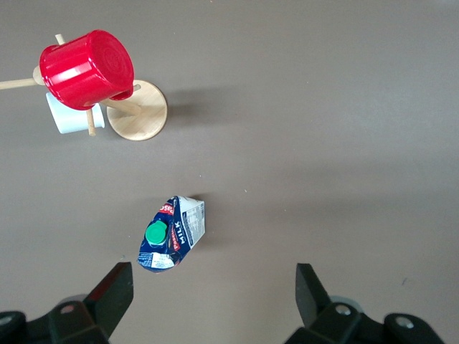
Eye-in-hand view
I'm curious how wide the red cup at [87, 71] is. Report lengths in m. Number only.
0.091
